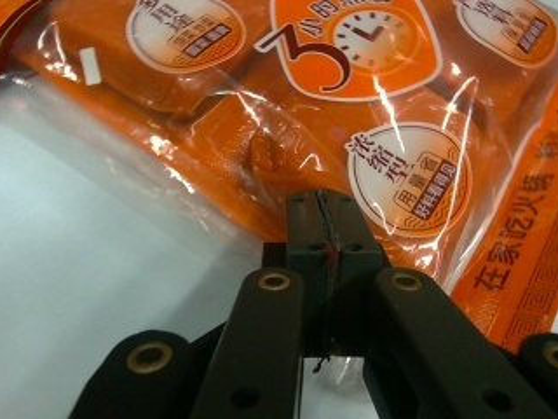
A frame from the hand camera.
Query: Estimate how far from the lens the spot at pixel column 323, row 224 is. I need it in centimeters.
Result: 8.5
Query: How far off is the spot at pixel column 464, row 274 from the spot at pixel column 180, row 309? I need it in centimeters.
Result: 7.9
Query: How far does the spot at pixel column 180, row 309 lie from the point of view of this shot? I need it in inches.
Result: 4.2
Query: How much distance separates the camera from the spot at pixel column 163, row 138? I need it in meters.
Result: 0.100
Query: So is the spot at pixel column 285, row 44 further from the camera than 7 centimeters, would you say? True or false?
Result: true
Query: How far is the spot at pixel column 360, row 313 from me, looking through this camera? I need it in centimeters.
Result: 7.8
